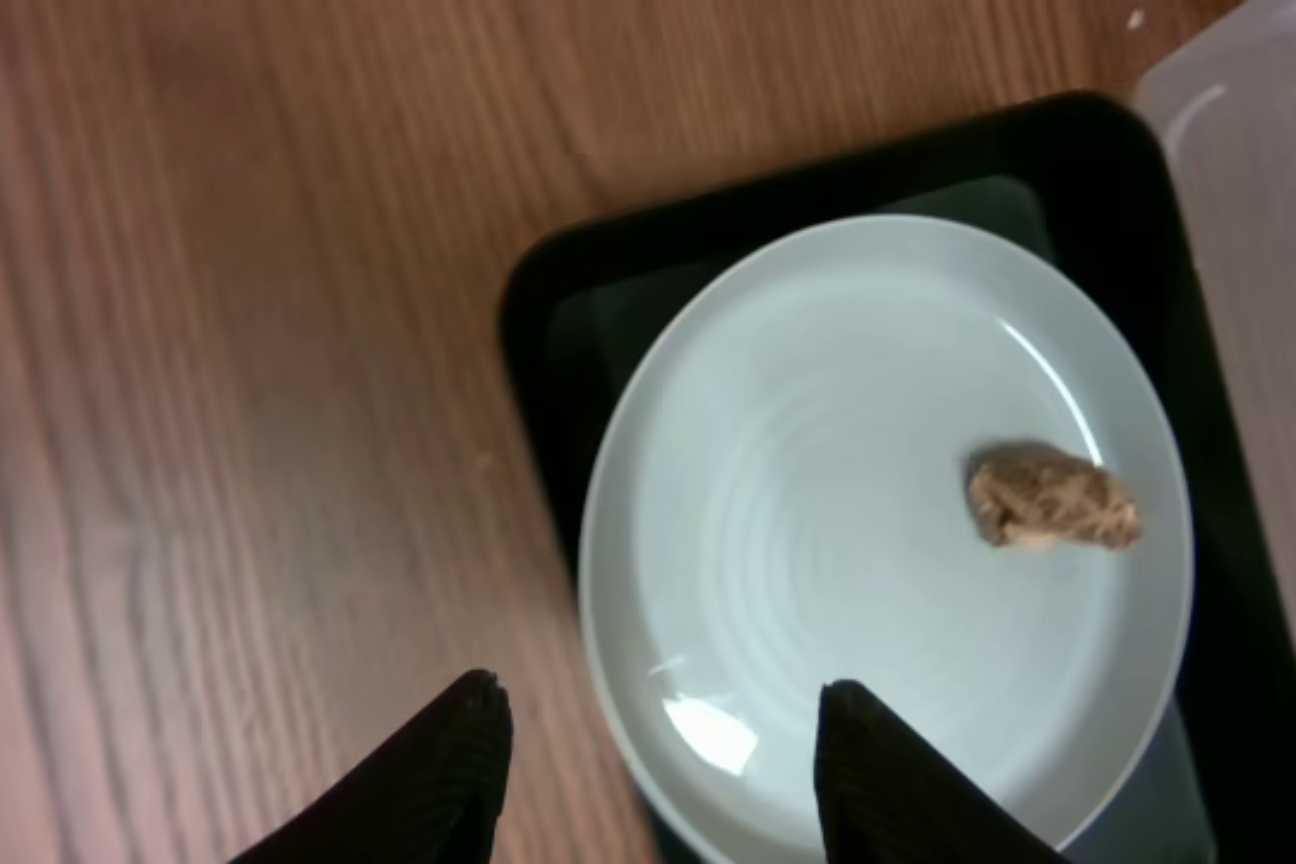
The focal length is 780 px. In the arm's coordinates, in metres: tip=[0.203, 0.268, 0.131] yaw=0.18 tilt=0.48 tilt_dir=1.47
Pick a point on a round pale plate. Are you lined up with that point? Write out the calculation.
Round pale plate: at (889, 349)
Spot straight below the gripper: (599, 557)
Gap right in the picture: about 0.088 m
Gap up in the picture: about 0.061 m
Picture right, in the arm's axes = (cos(yaw), sin(yaw)) = (cos(0.18), sin(0.18)) = (0.984, 0.179)
Picture up, in the arm's axes = (-sin(yaw), cos(yaw)) = (-0.179, 0.984)
Move = gap right * picture right + gap up * picture up = 0.088 * (0.984, 0.179) + 0.061 * (-0.179, 0.984) = (0.076, 0.076) m
Target = tip + move = (0.203, 0.268) + (0.076, 0.076) = (0.279, 0.344) m
Length of the move = sqrt(0.076^2 + 0.076^2) = 0.107 m
Lined up (within 0.02 m)? 0.107 >= 0.02, so no
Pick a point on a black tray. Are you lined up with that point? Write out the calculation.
Black tray: at (1042, 171)
Spot straight below the gripper: (599, 557)
Gap right in the picture: about 0.136 m
Gap up in the picture: about 0.118 m
Picture right, in the arm's axes = (cos(yaw), sin(yaw)) = (cos(0.18), sin(0.18)) = (0.984, 0.179)
Picture up, in the arm's axes = (-sin(yaw), cos(yaw)) = (-0.179, 0.984)
Move = gap right * picture right + gap up * picture up = 0.136 * (0.984, 0.179) + 0.118 * (-0.179, 0.984) = (0.113, 0.140) m
Target = tip + move = (0.203, 0.268) + (0.113, 0.140) = (0.316, 0.408) m
Length of the move = sqrt(0.113^2 + 0.140^2) = 0.180 m
Lined up (within 0.02 m)? 0.180 >= 0.02, so no
